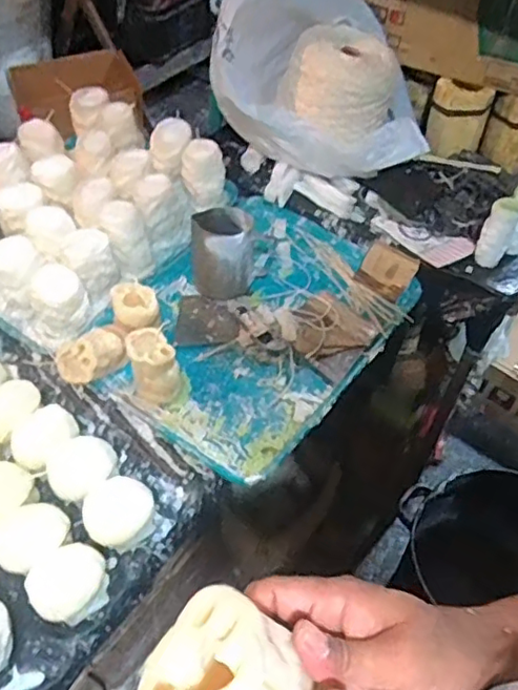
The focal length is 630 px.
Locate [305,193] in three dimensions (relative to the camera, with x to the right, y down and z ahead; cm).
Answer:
(7.4, -24.0, 100.7)

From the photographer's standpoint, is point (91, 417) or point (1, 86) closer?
point (91, 417)

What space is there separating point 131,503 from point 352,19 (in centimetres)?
77.2

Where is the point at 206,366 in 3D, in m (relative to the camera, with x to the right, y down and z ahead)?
(-0.072, 0.030, 0.875)

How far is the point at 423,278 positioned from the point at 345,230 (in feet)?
0.479

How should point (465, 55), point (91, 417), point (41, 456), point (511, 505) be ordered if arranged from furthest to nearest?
point (511, 505)
point (465, 55)
point (91, 417)
point (41, 456)

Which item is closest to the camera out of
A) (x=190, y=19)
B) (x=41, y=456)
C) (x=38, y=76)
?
(x=41, y=456)

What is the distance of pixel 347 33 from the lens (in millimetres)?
958

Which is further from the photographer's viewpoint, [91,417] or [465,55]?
[465,55]

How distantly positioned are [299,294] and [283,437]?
0.240 m

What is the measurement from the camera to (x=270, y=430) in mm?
818

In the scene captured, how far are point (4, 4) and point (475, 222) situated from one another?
1713 mm

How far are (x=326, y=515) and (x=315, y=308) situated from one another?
602 millimetres

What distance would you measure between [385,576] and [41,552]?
0.900m

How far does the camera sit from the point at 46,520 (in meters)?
0.695

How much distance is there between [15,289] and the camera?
875 mm

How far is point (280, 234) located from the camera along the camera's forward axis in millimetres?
1027

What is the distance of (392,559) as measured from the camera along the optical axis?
1373 mm

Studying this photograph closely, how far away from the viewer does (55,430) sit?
2.500ft

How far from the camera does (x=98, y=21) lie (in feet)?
6.855

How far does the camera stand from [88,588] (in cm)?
65.1

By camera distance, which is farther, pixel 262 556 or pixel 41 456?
pixel 262 556

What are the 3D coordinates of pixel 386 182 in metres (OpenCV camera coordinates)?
(0.196, -0.249, 0.965)
